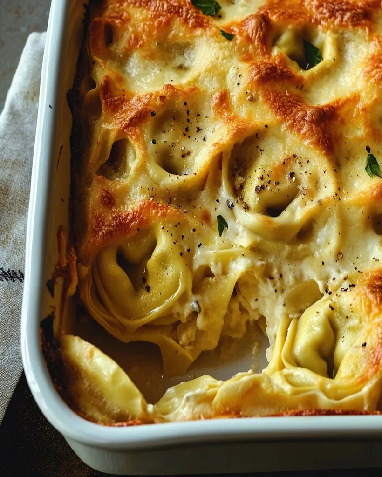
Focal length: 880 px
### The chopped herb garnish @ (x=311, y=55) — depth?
35.5 cm

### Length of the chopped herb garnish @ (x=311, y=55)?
1.1 cm

